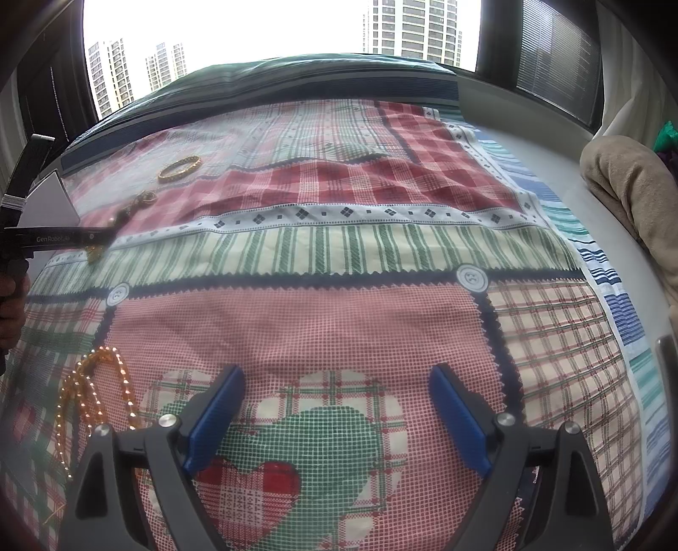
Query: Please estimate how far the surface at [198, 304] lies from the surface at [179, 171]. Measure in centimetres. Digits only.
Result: 25.0
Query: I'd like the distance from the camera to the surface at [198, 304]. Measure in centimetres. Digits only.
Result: 13.3
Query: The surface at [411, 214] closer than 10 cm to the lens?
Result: No.
